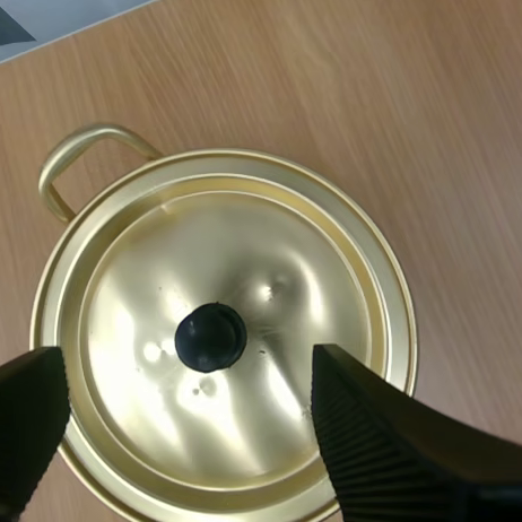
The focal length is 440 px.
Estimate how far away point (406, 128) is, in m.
0.260
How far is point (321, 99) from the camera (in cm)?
26.9
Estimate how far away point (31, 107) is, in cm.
29.4
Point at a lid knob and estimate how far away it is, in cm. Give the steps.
Pixel: (211, 335)
Edges: (175, 346), (245, 328)
Size in the image = √((245 − 175)² + (346 − 328)²) = 72 px
Actual size ≈ 2.9 cm
Distance from the camera = focal length × actual size ÷ size in the image = 440 × 2.9 ÷ 72 = 17.7 cm
